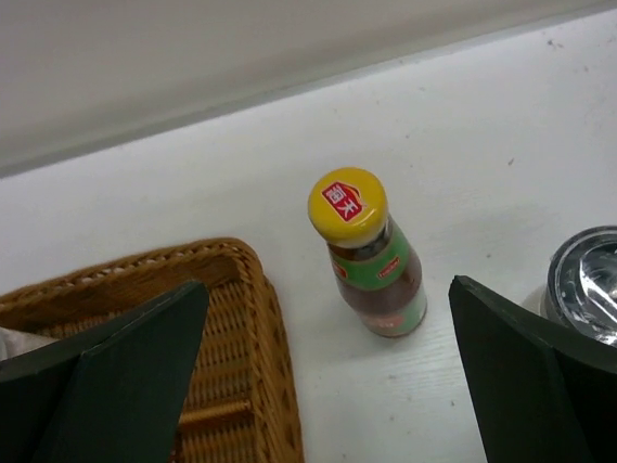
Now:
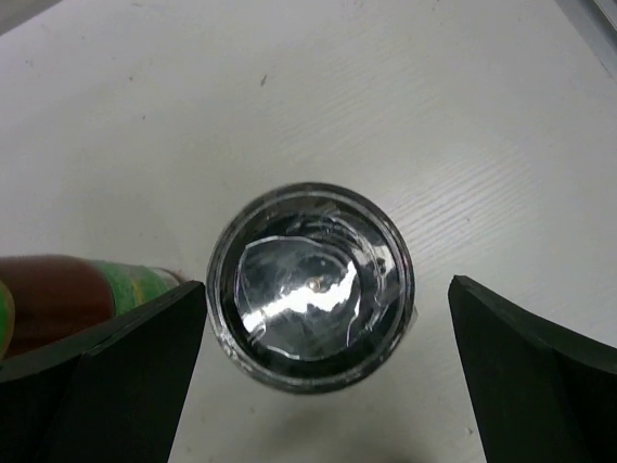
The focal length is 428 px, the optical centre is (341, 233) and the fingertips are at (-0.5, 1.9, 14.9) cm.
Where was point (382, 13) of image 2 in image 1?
out of view
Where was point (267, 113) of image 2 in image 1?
[510, 185]
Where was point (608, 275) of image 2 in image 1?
out of view
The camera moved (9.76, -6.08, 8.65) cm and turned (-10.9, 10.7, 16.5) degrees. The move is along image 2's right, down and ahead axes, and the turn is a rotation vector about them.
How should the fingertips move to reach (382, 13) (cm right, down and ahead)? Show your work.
In image 1: out of view, so can't triangulate
Depth by eye ~ 28.0 cm
Right of the camera = (x - centre x) * depth / focal length = (382 - 341) * 28.0 / 428 = 2.7 cm
Down from the camera = (y - centre y) * depth / focal length = (13 - 233) * 28.0 / 428 = -14.4 cm
From the fingertips = (right, down, depth) - fingertips = (2.7, -14.4, 28.0) - (-0.5, 1.9, 14.9) = (3.2, -16.3, 13.1) cm
Would the fingertips close on that exact spot? no
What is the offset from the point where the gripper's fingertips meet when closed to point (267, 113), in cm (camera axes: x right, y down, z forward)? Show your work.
In image 1: (510, 185)
Lens distortion: small
Without the rotation = (510, 185) rotated by (10.9, -10.7, -16.5) degrees = (398, 70)
Parallax in x = 398 - 267 = 131 px
Pixels from centre = 398 - 341 = 57 px
Depth = (focal length * move right - pixels from centre * move ahead) / parallax = (428 * 9.76 - 57 * 8.65) / 131 = (4177.28 - 493.05) / 131 = 3684.23 / 131 = 28.1 cm
Right of the camera = (x - centre x) * depth / focal length = (267 - 341) * 28.1 / 428 = -4.9 cm
Down from the camera = (y - centre y) * depth / focal length = (113 - 233) * 28.1 / 428 = -7.9 cm
From the fingertips = (right, down, depth) - fingertips = (-4.9, -7.9, 28.1) - (-0.5, 1.9, 14.9) = (-4.4, -9.8, 13.2) cm
Would the fingertips close on that exact spot? no
